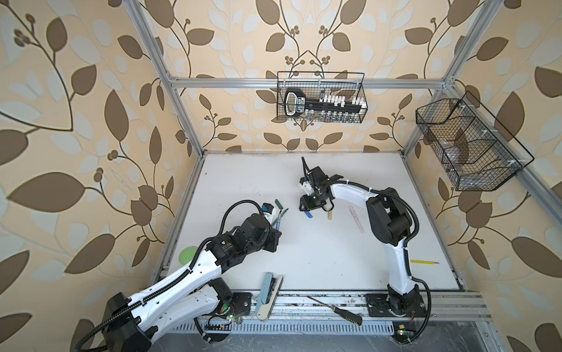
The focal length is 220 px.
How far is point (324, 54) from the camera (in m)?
0.864
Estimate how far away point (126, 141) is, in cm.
70.9
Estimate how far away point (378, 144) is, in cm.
121.4
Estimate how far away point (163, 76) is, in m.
0.897
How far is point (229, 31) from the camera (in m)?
0.801
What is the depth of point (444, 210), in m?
0.960
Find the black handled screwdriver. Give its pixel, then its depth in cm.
(356, 319), 70.2 cm
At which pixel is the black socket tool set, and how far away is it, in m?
(296, 103), 0.848 m
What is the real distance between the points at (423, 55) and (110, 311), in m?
1.224
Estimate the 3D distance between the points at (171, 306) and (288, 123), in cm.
89.8
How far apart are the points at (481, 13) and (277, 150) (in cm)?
98.4
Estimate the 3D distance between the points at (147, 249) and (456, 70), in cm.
141.2
